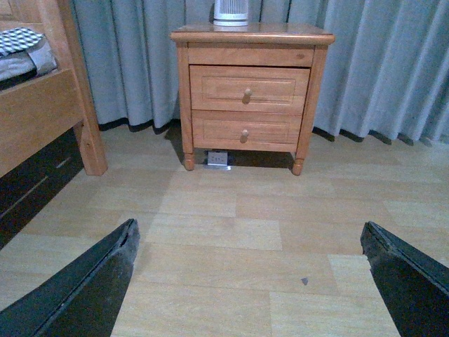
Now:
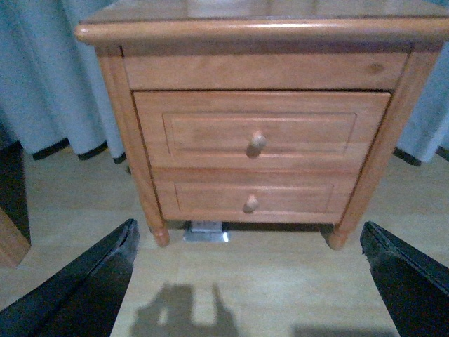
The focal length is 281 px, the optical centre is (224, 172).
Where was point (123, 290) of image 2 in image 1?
on the gripper
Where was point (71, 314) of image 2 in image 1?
on the gripper
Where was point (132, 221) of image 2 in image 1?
on the gripper
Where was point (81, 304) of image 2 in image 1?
on the gripper
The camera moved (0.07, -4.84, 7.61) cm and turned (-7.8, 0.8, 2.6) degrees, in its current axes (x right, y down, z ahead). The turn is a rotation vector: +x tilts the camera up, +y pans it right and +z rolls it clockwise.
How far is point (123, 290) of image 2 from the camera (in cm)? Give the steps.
Same point in image 1: it moves with the camera, so can't triangulate
Depth by eye ≈ 9.1 cm
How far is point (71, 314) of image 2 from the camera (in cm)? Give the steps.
Same point in image 1: it moves with the camera, so can't triangulate
Depth by eye ≈ 6.5 cm
